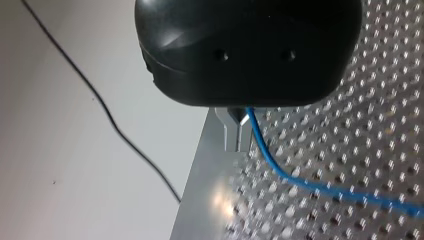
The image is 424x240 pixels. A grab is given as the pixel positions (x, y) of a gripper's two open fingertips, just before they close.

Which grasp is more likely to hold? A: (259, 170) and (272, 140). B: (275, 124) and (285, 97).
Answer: A

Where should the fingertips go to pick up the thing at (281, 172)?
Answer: [[260, 168], [282, 161]]

